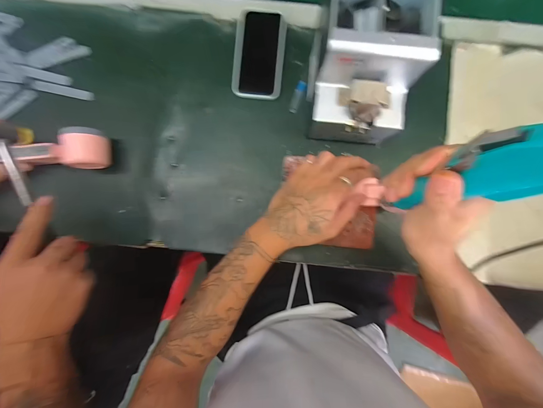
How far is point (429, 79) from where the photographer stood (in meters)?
0.394

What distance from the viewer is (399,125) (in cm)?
32.2

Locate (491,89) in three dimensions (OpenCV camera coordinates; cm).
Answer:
(38.2, -19.9, 41.0)

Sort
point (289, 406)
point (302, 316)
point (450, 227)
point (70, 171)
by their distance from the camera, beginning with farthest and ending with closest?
point (302, 316) > point (70, 171) > point (289, 406) > point (450, 227)

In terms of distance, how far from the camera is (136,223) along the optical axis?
0.400m

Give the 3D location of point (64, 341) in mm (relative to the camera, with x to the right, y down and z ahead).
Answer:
(-245, 162, 279)

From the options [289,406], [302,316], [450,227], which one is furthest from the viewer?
[302,316]

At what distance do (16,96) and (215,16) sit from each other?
357mm

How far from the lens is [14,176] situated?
297 millimetres

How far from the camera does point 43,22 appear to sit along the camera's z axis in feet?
1.315

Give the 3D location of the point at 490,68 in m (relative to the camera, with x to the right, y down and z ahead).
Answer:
(0.373, -0.230, 0.403)

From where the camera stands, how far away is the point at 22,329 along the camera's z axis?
0.829 feet

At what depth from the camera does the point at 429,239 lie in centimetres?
23.9

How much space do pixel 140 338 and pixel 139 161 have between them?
0.379 metres

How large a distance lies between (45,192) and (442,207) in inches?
20.45

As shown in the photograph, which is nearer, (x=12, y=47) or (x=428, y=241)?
(x=428, y=241)

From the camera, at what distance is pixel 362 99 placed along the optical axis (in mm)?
305

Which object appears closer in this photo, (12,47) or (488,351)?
(488,351)

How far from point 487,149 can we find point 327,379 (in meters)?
0.303

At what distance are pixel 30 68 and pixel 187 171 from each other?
313 mm

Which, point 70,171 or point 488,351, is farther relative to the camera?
point 70,171

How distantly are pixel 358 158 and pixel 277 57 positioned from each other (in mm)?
222

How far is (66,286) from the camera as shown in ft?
0.944
